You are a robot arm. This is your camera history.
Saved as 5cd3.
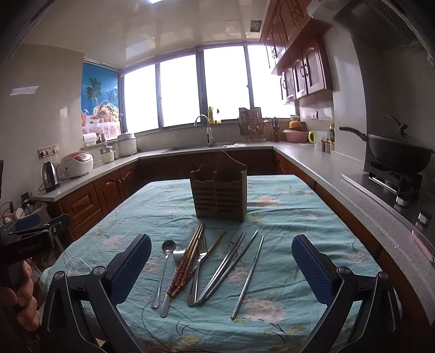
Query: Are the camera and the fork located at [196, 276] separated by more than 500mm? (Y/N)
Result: N
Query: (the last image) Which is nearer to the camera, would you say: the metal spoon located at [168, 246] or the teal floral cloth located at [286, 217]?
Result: the metal spoon
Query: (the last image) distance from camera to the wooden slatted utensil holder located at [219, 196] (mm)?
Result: 421mm
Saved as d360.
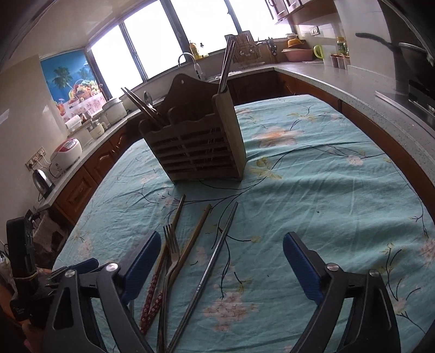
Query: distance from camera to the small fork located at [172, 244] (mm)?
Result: 196mm
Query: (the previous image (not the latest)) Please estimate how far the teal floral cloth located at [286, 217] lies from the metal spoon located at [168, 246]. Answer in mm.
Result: 301mm
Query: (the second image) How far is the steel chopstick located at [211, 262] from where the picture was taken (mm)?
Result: 167mm
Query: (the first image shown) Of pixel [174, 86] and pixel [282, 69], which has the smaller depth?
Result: pixel [282, 69]
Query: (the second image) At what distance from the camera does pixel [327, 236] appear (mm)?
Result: 143mm
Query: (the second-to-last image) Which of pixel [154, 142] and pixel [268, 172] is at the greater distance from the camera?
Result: pixel [154, 142]
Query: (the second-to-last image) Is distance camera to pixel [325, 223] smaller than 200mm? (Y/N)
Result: N
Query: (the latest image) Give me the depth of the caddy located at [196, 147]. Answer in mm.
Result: 229mm
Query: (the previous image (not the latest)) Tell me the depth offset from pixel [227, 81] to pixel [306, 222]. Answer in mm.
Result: -1462mm
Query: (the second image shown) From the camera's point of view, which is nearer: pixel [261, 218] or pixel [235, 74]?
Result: pixel [261, 218]
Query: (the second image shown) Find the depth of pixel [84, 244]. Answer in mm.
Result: 256mm
